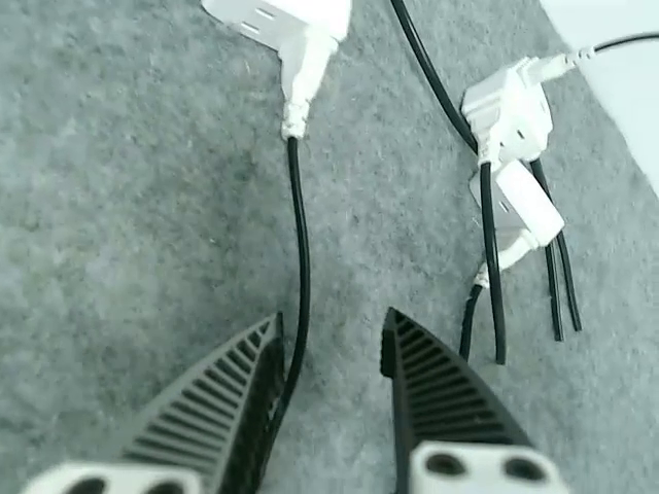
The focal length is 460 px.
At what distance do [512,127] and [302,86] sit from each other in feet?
0.447

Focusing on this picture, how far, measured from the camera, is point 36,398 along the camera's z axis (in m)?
0.126

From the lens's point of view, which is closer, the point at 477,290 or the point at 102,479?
the point at 102,479

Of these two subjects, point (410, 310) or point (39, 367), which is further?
point (410, 310)

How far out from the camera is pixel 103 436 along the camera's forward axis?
0.136 metres

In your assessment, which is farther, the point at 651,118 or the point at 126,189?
the point at 651,118

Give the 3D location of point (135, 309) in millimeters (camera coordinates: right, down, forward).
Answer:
(-59, 19, 144)

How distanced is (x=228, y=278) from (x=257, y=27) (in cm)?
9.4

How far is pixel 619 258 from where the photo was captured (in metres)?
0.381

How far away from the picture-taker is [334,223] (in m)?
0.197

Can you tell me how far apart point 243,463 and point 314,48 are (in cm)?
14.0

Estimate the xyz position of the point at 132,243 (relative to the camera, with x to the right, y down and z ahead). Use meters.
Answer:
(-0.061, -0.001, 0.145)

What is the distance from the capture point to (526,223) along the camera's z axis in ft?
0.805

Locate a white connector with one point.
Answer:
(284,15)

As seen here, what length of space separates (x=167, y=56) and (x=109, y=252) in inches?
2.74

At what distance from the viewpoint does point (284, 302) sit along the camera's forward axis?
0.177 metres

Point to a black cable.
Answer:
[304, 258]

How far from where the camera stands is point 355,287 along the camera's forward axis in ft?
0.659

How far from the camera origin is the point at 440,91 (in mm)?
239
